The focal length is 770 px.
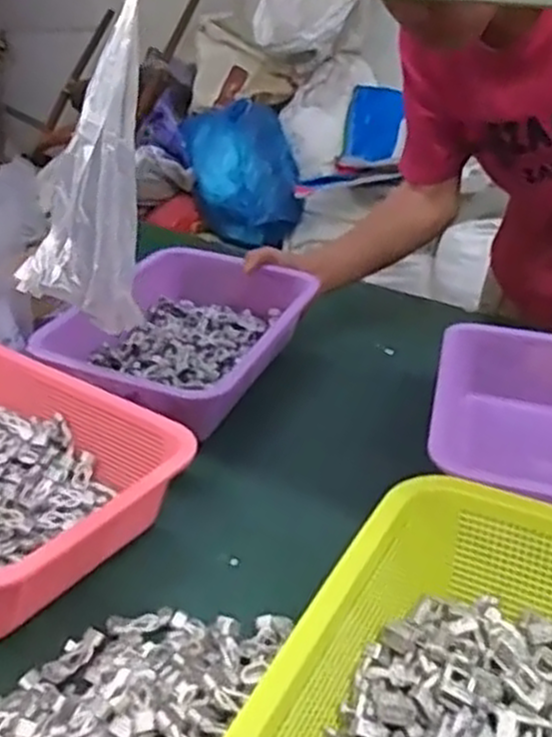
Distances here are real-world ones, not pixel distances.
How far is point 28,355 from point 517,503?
1.648 feet

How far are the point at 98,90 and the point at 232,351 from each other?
1.739ft

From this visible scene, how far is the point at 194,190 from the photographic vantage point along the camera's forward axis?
175.5 cm

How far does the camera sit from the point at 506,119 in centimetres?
88.6

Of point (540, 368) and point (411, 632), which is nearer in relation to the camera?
point (411, 632)

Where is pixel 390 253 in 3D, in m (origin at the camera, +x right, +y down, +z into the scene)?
(0.151, -0.154, 1.007)

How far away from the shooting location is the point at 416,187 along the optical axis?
1030 millimetres

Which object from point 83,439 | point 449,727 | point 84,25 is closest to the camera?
point 449,727

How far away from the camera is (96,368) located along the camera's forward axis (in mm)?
758

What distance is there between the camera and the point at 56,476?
661 millimetres

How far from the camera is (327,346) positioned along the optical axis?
95.9 cm

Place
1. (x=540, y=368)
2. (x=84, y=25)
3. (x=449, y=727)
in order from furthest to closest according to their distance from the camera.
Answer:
(x=84, y=25) → (x=540, y=368) → (x=449, y=727)

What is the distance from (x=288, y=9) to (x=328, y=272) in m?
1.141

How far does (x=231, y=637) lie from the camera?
504mm

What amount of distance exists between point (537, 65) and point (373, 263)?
1.036 feet

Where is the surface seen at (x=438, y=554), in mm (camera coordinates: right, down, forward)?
(92, 103, 454)

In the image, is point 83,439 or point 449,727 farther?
point 83,439

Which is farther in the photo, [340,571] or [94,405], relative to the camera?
[94,405]

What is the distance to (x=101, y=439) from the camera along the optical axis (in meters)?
0.706

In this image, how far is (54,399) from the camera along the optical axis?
73.1 centimetres

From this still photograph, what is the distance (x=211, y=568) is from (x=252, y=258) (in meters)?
0.382

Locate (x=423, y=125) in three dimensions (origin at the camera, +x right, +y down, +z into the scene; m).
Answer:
(0.196, -0.322, 0.987)

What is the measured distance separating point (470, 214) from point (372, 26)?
22.19 inches
